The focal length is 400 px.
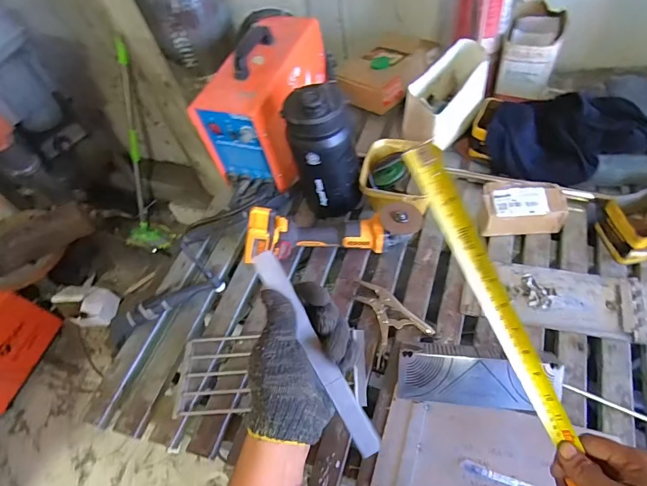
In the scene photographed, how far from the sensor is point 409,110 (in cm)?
91.9

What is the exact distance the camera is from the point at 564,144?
0.883 metres

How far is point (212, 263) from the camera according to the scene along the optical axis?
946 millimetres

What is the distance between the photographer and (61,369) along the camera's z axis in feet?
5.978

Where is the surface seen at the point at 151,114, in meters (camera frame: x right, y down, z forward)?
(-0.761, -0.564, 1.998)

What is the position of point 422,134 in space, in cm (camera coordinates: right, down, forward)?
(23.4, -24.6, 93.0)

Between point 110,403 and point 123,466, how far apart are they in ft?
3.228

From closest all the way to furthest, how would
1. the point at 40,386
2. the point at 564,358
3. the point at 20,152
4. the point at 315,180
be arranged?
the point at 564,358 → the point at 315,180 → the point at 20,152 → the point at 40,386

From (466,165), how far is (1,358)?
1831mm

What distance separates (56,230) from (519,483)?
1418 millimetres

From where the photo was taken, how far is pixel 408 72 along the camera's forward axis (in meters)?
1.104

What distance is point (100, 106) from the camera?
200.1 centimetres

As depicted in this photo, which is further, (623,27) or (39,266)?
(39,266)

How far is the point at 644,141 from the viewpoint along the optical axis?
778 mm

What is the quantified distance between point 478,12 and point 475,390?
83.6cm

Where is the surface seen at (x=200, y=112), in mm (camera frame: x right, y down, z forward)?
(-244, -262, 895)

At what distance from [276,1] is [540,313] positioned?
1181mm

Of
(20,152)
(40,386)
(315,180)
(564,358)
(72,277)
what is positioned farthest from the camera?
(72,277)

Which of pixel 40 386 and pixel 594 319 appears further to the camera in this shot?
pixel 40 386

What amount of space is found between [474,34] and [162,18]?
73.5 centimetres

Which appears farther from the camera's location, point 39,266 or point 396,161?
point 39,266

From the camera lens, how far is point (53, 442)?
164.8 cm

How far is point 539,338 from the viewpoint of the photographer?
689mm
